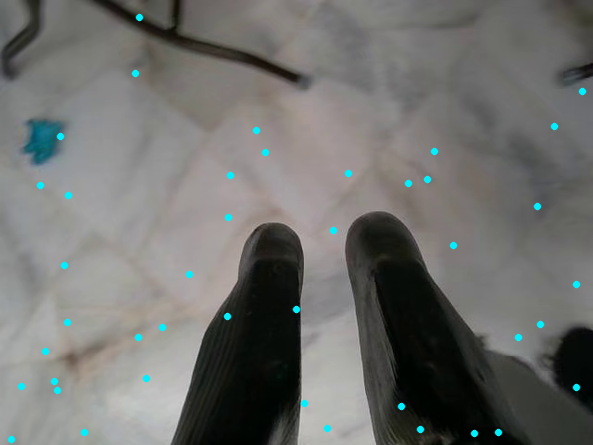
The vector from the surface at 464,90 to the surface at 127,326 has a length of 82 centimetres.
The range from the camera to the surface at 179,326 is 72 centimetres.
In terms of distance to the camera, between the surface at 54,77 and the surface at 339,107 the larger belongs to the surface at 54,77.
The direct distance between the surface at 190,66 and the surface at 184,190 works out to 27 centimetres.
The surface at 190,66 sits 79 centimetres from the camera.
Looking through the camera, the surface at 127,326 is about 75 centimetres away.
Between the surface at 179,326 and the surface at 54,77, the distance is 63 centimetres.
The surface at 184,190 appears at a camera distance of 75 centimetres.
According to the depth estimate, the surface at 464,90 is 75 centimetres from the camera.
